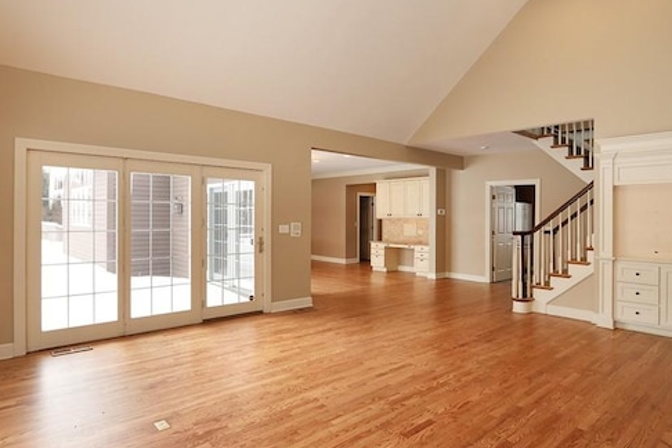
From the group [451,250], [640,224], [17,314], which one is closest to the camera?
[17,314]

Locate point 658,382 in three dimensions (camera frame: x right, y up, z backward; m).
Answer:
(2.64, -1.30, -3.34)

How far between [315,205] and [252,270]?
24.6 feet

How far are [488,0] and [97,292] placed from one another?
18.6 ft

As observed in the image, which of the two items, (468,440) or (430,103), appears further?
(430,103)

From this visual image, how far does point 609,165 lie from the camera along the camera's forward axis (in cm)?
500

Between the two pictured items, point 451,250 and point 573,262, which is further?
point 451,250

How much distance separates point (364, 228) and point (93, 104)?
9421 mm

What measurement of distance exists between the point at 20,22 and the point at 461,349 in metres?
5.00

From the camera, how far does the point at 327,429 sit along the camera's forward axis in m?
2.56

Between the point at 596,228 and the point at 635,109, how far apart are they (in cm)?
143

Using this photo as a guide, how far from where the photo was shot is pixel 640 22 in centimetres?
474

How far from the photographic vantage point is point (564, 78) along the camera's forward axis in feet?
17.5

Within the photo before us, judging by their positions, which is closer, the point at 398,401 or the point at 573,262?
the point at 398,401

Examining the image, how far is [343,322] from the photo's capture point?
5304mm

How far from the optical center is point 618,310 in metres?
4.97

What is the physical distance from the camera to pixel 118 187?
4.53m

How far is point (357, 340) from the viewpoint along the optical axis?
4.49 metres

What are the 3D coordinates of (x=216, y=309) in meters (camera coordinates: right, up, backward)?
(-1.56, -1.11, -5.37)

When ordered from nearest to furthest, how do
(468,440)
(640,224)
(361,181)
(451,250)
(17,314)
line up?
(468,440), (17,314), (640,224), (451,250), (361,181)

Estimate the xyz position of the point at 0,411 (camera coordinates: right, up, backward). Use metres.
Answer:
(-2.28, -1.28, -2.79)

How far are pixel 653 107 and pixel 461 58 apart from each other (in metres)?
2.43

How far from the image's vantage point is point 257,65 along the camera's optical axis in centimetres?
483
